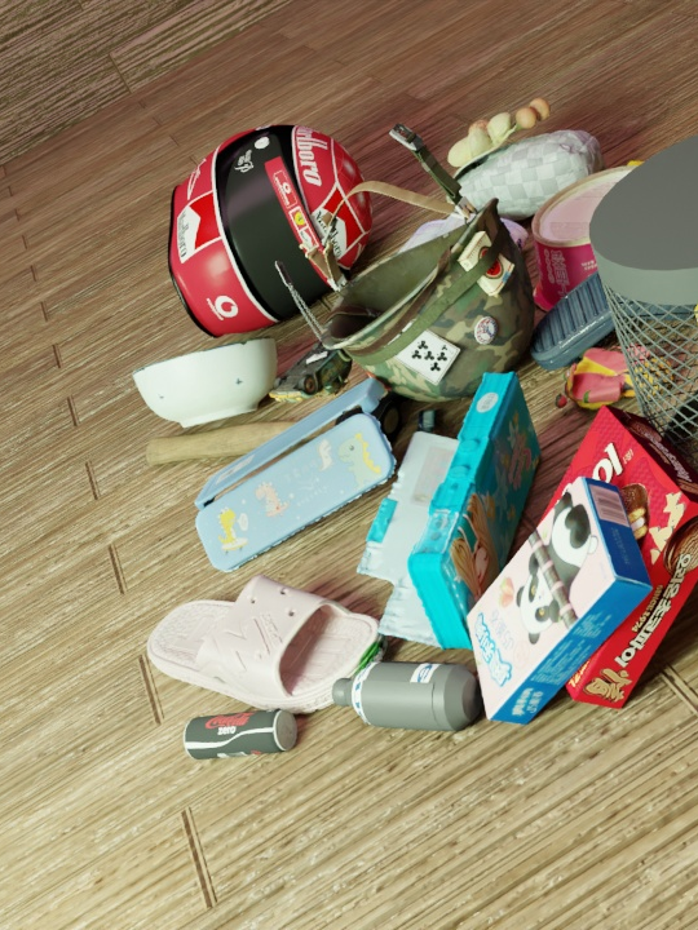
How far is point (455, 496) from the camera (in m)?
0.885
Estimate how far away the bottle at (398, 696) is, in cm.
82.4
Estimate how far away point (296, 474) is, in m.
1.029
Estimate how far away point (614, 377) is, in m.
1.000
